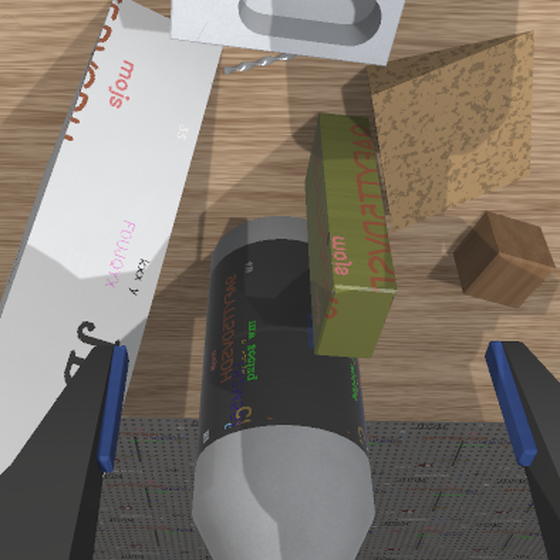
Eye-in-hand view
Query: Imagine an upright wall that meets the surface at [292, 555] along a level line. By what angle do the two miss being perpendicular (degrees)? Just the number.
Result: 61
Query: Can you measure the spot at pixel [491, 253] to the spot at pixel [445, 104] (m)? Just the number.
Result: 0.073
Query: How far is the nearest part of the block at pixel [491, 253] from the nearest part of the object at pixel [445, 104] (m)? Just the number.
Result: 0.015
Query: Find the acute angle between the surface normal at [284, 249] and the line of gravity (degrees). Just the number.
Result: 90
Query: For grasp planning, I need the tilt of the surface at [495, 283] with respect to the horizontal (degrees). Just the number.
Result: 0
